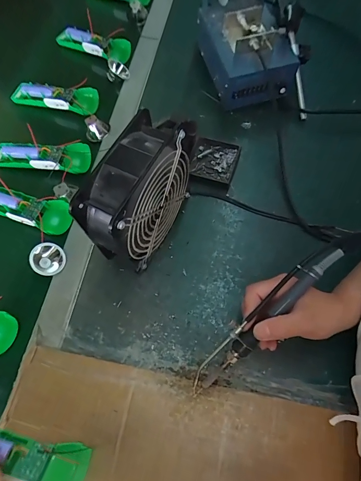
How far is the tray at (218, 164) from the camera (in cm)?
47.8
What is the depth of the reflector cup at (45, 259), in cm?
41.9
